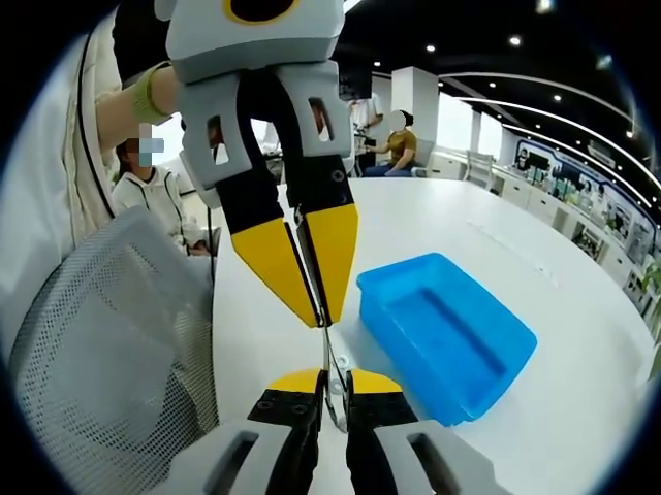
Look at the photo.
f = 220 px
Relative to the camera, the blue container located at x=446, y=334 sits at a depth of 208 millimeters.
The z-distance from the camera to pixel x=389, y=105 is 3598 millimeters.
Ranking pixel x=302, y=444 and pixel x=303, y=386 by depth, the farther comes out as pixel x=303, y=386.
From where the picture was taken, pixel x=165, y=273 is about 204 millimeters away.
